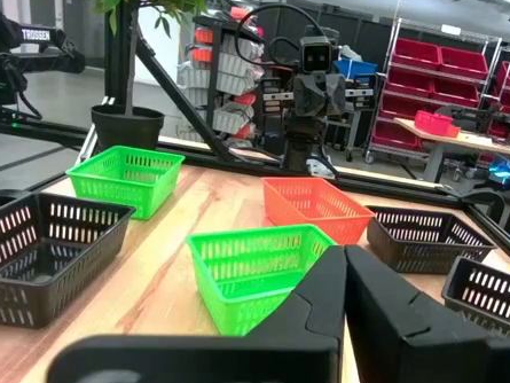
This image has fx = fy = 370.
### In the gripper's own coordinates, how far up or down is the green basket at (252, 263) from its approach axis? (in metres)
Down: 0.153 metres.

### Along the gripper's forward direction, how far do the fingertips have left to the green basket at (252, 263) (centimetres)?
Around 25.5 centimetres.

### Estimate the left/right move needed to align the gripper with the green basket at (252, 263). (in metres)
Left: 0.069 metres.

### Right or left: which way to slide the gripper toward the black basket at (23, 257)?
Left.

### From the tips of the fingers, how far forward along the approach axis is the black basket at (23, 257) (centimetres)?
Around 22.9 centimetres.

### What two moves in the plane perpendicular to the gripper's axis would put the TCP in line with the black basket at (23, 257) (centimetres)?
Left: 29.6 centimetres, down: 13.2 centimetres.

